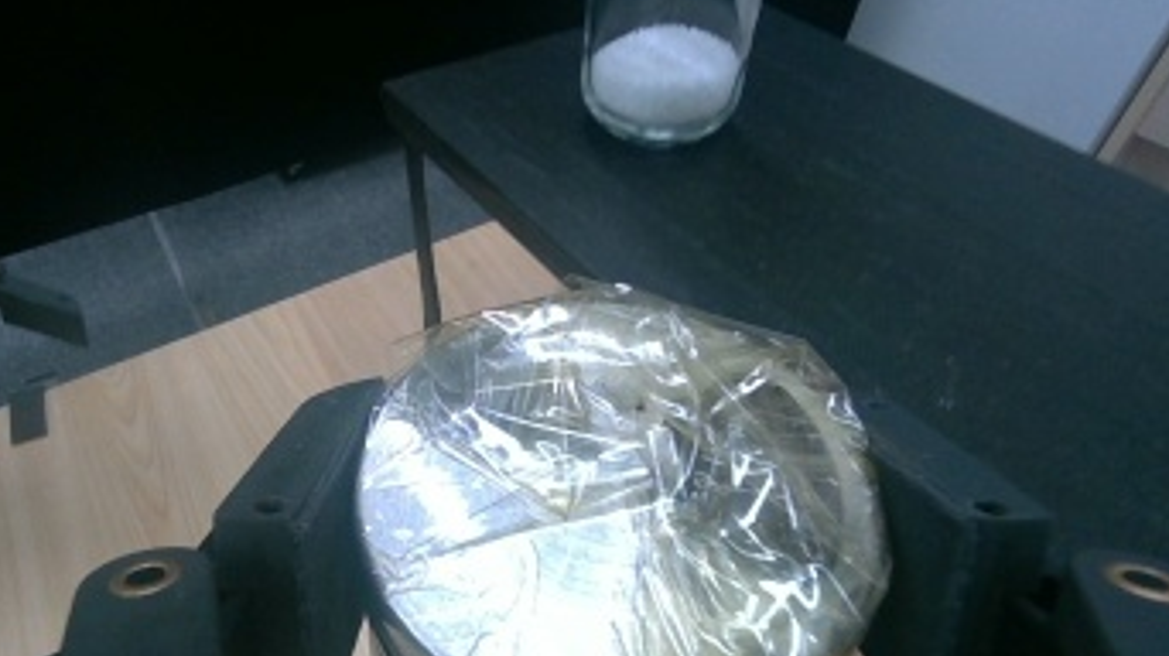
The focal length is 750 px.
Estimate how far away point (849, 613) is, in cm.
7.3
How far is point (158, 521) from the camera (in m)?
0.500
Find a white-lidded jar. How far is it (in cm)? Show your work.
Position in the image: (664, 49)
Endpoints: (582, 59), (746, 59)
Span in the image = 746 - 582 = 164 px
Physical span: about 5.9 cm
Distance = focal length * physical span / span in the image = 750 * 5.9 / 164 = 27.0 cm
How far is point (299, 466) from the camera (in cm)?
8.0
